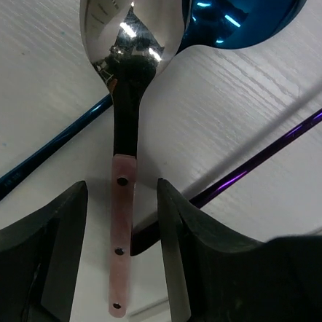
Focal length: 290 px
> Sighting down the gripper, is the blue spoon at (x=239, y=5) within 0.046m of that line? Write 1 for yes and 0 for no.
0
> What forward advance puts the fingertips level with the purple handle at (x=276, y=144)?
0.010m
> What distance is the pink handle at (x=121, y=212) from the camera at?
0.147m
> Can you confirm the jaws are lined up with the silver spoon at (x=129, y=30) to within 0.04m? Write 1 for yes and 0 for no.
0
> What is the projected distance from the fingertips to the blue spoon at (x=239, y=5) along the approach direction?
0.033m
